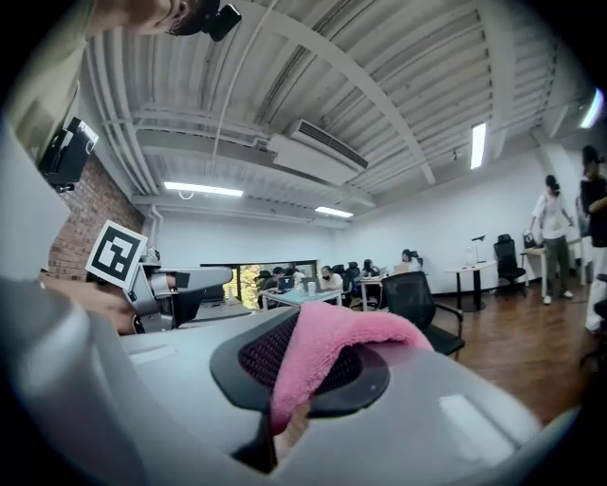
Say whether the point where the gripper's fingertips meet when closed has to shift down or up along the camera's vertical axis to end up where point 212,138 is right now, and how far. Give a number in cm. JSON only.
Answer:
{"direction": "up", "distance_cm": 138.8}

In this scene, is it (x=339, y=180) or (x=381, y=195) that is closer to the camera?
(x=339, y=180)

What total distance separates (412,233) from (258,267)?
390.3 cm

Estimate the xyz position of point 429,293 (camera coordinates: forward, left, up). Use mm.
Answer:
(1006, -1109, -500)

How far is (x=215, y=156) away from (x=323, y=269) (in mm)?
2181

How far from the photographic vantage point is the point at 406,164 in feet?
7.817

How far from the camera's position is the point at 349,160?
1.917 meters

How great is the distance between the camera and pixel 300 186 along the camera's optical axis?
10.089ft

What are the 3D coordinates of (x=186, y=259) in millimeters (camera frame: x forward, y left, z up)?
(2481, 2506, -448)

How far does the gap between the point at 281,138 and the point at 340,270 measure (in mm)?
2328

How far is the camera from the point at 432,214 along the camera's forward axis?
102.66 inches

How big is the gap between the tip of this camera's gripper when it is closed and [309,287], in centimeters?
171.4

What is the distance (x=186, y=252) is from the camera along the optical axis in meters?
2.499

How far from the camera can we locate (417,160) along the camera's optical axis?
6.218ft

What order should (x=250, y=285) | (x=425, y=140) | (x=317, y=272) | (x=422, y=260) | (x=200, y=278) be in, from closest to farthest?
1. (x=200, y=278)
2. (x=425, y=140)
3. (x=422, y=260)
4. (x=250, y=285)
5. (x=317, y=272)

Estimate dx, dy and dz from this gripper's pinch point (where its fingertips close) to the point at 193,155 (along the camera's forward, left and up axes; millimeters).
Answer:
(1301, 1446, 1123)

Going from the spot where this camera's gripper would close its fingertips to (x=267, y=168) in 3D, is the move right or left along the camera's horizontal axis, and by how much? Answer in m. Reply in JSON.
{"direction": "left", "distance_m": 0.551}

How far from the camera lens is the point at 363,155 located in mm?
2180

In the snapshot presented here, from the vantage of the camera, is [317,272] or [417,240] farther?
[317,272]

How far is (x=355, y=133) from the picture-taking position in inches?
68.15

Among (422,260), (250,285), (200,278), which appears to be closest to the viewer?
(200,278)

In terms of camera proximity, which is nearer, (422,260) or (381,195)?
(422,260)

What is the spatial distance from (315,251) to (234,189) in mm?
3204

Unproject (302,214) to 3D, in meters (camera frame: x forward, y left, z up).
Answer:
(3.722, 0.099, 0.612)

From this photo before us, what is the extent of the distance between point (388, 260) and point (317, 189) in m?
2.610

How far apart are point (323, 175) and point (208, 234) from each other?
2715mm

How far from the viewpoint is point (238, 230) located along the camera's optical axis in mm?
3266
